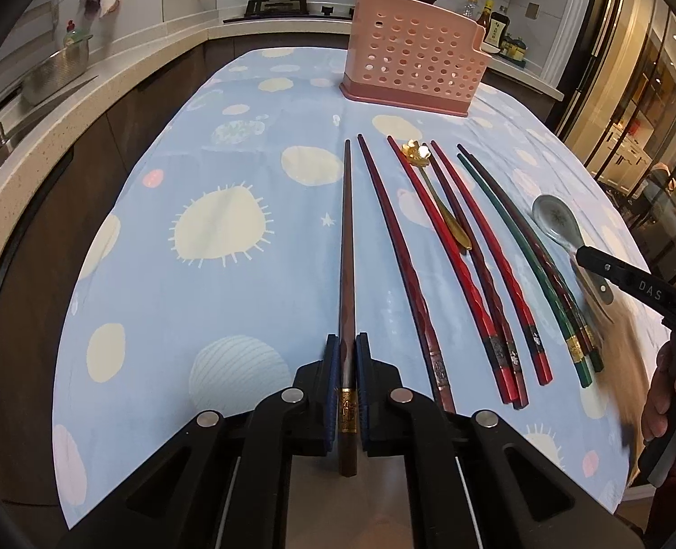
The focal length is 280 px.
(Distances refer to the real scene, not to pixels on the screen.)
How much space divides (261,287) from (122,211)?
0.134 metres

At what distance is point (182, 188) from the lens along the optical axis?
17.3 centimetres

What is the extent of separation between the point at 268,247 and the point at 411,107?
0.900 feet

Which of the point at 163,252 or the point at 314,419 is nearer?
the point at 314,419

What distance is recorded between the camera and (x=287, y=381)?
4.59 inches

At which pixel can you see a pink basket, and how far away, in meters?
(414, 63), 0.246 meters

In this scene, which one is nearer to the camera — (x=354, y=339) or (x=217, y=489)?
(x=217, y=489)

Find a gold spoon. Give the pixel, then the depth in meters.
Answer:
[441,202], 0.194 meters

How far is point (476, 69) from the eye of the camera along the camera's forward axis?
0.255m

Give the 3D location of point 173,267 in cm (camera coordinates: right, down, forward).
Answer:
(-9.4, -0.4, 13.9)

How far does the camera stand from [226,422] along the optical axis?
0.064 metres

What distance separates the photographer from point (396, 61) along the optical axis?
0.244 metres

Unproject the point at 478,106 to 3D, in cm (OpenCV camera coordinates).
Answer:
(23.7, -28.7, 36.4)

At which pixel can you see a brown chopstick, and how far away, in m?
(347, 265), 0.151 m

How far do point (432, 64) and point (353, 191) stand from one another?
226mm

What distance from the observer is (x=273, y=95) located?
0.272 metres

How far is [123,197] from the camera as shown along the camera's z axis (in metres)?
0.165

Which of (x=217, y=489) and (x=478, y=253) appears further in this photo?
(x=478, y=253)

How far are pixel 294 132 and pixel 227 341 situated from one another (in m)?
0.190

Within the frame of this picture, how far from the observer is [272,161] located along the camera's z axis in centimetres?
19.7
